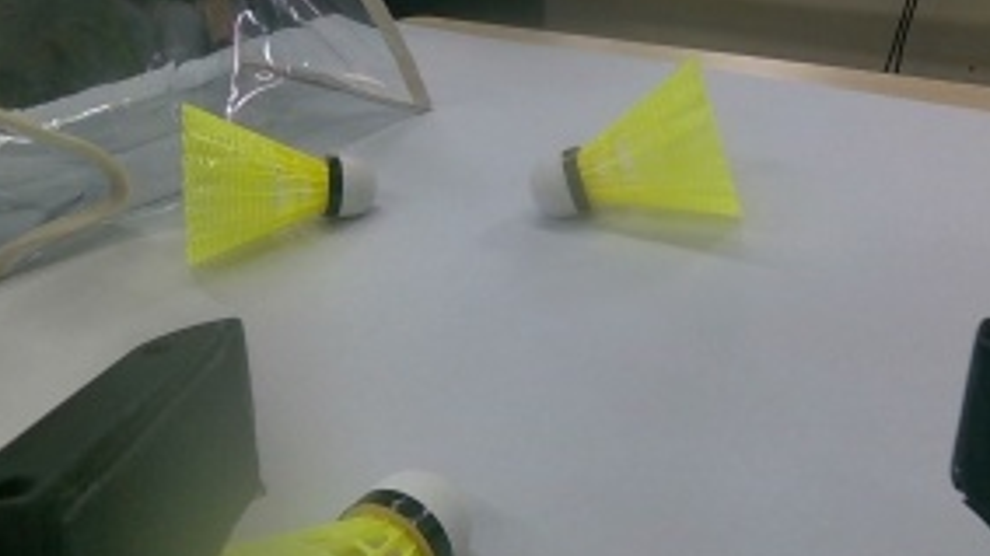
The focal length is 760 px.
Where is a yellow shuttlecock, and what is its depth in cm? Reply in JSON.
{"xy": [260, 187], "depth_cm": 30.5}
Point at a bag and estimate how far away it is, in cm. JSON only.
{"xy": [33, 113], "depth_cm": 31.3}
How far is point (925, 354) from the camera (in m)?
0.225
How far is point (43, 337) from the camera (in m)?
0.274
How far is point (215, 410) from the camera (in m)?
0.081
